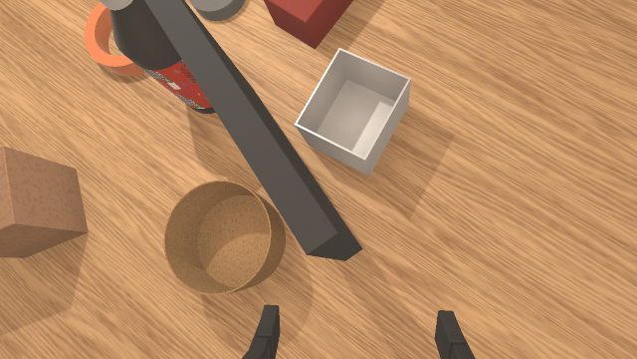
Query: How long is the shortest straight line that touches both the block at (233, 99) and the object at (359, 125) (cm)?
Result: 1.4 cm
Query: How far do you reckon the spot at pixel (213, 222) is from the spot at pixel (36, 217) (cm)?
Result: 16.4 cm
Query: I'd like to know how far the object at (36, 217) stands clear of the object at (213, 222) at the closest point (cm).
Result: 12.8 cm
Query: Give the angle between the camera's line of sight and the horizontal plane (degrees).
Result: 74°
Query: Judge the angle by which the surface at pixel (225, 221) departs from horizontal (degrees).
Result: 0°
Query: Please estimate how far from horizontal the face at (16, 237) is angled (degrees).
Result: 90°
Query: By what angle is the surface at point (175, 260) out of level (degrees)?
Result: 89°
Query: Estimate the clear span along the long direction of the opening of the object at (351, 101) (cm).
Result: 8.0 cm
